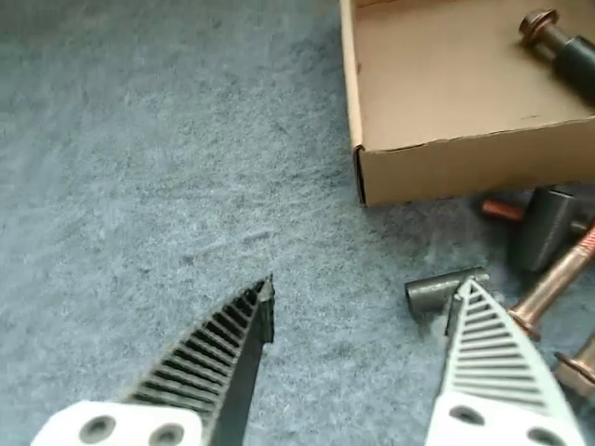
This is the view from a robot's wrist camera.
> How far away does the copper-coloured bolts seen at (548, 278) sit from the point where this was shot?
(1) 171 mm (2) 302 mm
1
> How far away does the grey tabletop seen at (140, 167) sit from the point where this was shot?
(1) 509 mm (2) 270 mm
2
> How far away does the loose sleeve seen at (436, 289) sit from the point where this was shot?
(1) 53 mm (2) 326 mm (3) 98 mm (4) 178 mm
4
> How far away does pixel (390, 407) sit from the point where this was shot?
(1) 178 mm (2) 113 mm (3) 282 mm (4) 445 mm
1
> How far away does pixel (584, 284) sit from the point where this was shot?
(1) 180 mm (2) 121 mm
1
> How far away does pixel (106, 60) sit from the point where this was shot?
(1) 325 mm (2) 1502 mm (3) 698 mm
1
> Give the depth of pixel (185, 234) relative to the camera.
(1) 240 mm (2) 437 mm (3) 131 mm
1
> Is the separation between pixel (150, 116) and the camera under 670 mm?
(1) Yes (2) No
1
